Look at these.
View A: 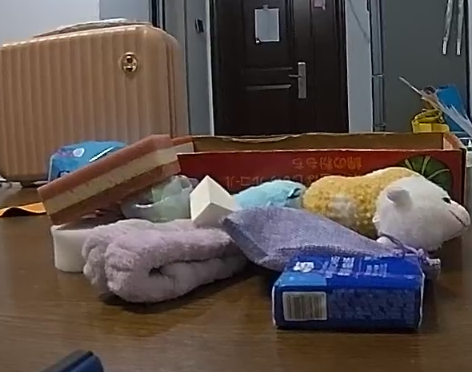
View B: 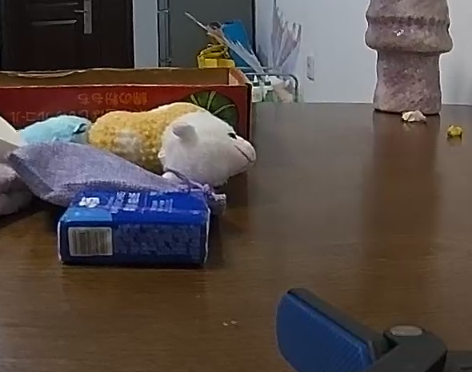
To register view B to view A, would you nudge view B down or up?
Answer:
Down
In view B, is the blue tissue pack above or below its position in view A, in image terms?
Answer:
Above
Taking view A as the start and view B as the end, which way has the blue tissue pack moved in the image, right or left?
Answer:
Left
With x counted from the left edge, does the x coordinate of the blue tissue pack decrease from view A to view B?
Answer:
Yes
